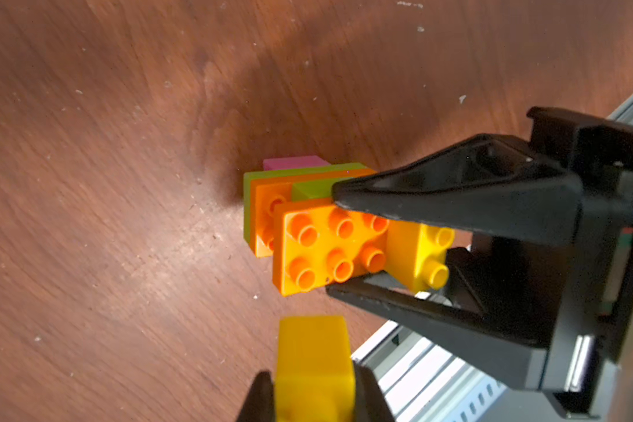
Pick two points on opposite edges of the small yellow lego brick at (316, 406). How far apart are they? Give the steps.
Physical size ≈ 1.4 cm
Endpoints: (275, 406), (353, 406)
Size in the image = 353 − 275 = 78 px
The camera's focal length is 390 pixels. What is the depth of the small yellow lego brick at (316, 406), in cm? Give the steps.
Depth = focal length × physical size / size in the image = 390 × 1.4 / 78 = 7.0 cm
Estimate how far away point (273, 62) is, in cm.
19.4
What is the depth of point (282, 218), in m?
0.144
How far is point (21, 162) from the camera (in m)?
0.158
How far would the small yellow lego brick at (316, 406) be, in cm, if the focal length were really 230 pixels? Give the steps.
Depth = focal length × physical size / size in the image = 230 × 1.4 / 78 = 4.1 cm
